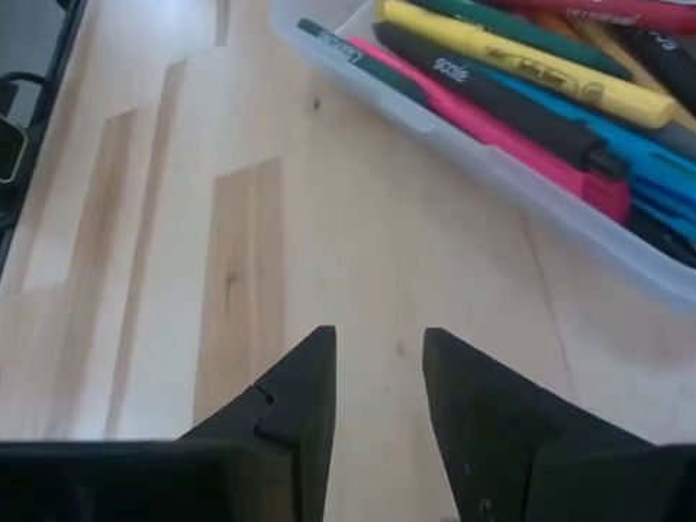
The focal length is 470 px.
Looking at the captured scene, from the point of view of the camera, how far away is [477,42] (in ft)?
0.544

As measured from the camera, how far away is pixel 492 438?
2.77 inches

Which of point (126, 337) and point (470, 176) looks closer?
point (470, 176)

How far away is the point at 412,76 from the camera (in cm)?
17.0

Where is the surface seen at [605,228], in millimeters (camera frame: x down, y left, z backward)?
(-8, -62, -115)

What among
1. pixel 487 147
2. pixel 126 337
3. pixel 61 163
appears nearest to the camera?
pixel 487 147

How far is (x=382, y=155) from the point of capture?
0.650 feet

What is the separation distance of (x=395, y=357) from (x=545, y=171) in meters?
0.075

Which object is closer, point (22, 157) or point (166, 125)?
point (166, 125)

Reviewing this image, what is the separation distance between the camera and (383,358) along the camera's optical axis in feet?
0.526

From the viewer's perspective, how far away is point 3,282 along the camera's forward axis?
0.256m

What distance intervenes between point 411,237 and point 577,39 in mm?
90

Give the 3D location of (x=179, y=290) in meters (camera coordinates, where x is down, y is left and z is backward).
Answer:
(0.013, 0.075, -0.207)

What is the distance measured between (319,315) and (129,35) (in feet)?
0.891

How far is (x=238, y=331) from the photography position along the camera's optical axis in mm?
186

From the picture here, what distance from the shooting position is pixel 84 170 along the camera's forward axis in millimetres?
274

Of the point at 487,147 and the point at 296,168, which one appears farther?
the point at 296,168

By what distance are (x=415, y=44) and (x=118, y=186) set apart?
0.574 ft

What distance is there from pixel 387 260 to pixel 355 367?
4.1 centimetres

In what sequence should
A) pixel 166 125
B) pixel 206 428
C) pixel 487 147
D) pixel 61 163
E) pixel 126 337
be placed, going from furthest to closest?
pixel 61 163 → pixel 166 125 → pixel 126 337 → pixel 487 147 → pixel 206 428

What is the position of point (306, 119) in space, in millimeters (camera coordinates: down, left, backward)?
(-67, 20, -224)

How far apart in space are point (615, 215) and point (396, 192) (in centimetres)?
8.1

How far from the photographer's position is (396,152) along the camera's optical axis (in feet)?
0.643
